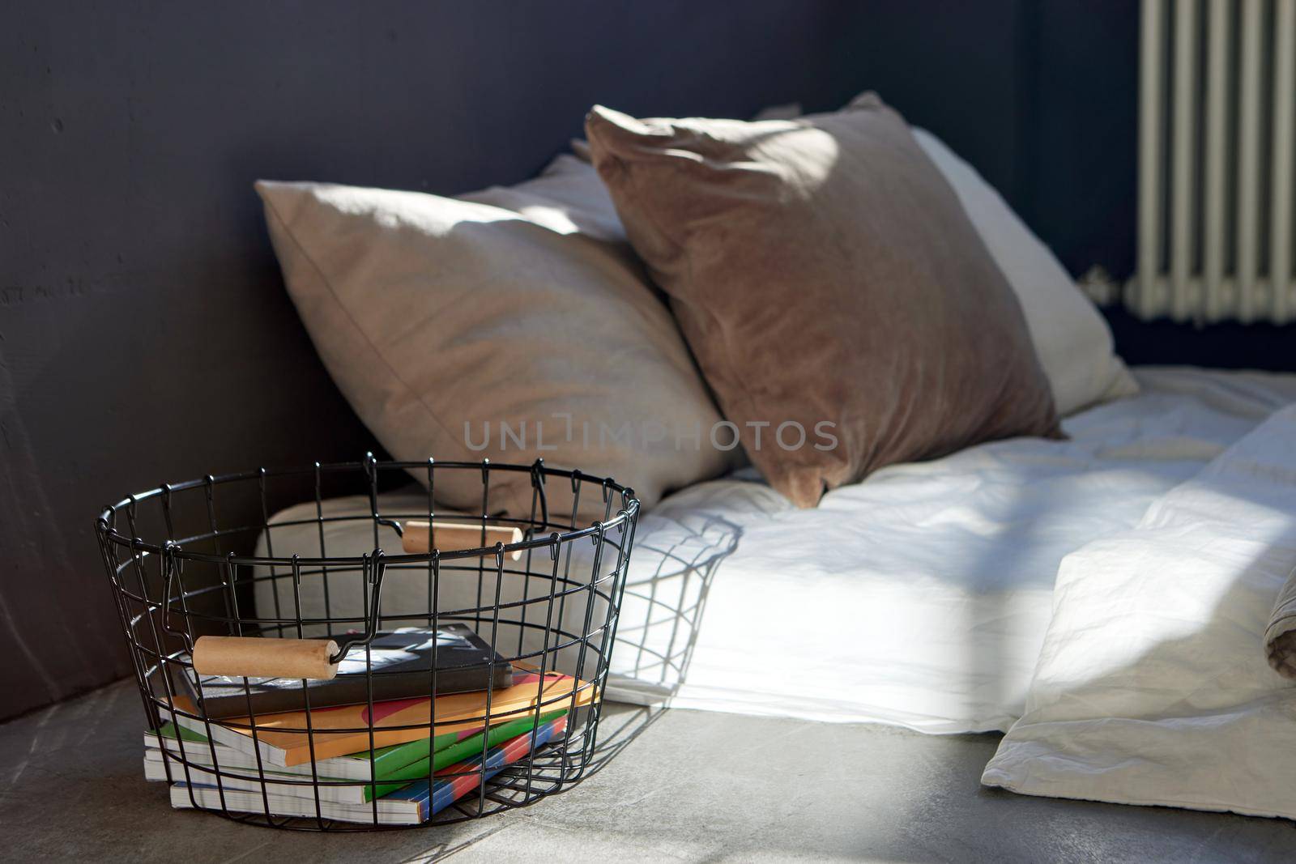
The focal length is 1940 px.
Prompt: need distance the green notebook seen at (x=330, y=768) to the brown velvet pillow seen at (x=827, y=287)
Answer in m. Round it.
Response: 0.7 meters

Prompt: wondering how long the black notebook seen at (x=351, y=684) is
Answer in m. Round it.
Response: 0.2 meters

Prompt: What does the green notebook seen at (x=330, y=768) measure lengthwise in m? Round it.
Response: 0.3 meters

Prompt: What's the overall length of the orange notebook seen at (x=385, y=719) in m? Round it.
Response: 0.3 meters

